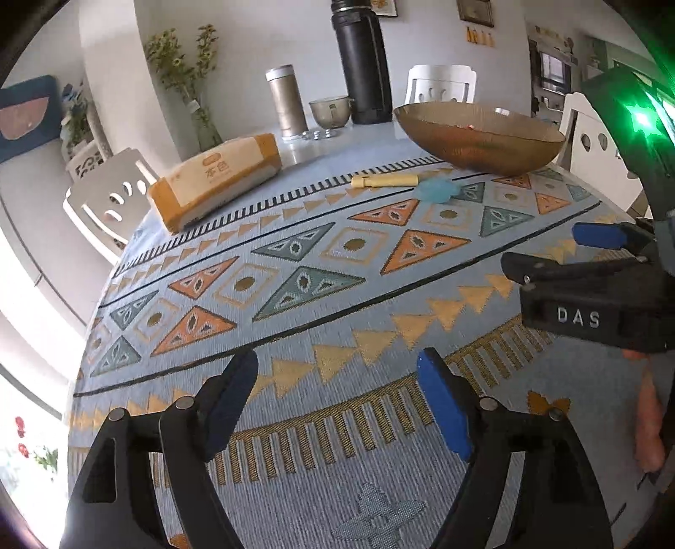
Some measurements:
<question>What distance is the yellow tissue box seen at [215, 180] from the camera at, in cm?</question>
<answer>30.8 centimetres</answer>
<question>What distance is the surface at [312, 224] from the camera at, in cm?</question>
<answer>25.6 centimetres</answer>
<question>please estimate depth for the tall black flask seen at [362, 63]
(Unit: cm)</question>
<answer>44.8 centimetres</answer>
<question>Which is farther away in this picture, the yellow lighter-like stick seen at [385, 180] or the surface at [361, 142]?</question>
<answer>The surface at [361, 142]</answer>
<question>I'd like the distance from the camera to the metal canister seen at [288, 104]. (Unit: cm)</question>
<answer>51.1 centimetres</answer>
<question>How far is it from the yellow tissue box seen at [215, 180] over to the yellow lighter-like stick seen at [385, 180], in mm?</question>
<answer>223 millimetres</answer>
